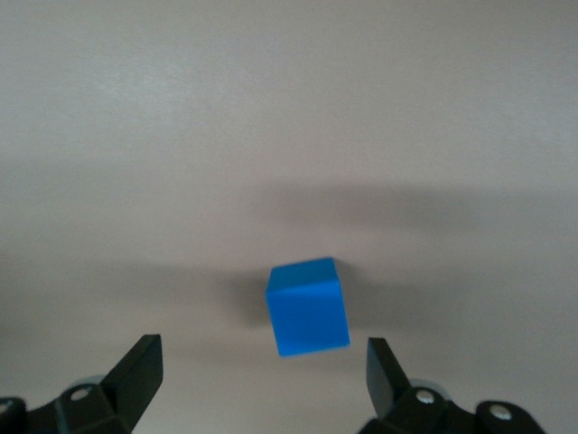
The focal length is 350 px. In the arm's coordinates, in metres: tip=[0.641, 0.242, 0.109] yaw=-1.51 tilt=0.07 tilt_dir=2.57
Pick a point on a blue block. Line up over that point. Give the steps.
Blue block: pixel (308, 306)
Going straight down, the gripper lands at: (278, 291)
Offset right in the image ≈ 0.019 m
Offset up in the image ≈ -0.009 m
Image right, in the arm's axes = (cos(yaw), sin(yaw)) = (cos(-1.51), sin(-1.51)) = (0.061, -0.998)
Image up, in the arm's axes = (-sin(yaw), cos(yaw)) = (0.998, 0.061)
Move = offset right × image right + offset up × image up = 0.019 × (0.061, -0.998) + (-0.009) × (0.998, 0.061) = (-0.008, -0.020) m
Target = tip + move = (0.641, 0.242) + (-0.008, -0.020) = (0.633, 0.222) m
Distance to move = √((-0.008)² + (-0.020)²) = 0.022 m
Lined up already (within 0.02 m)? 0.022 ≥ 0.02, so no
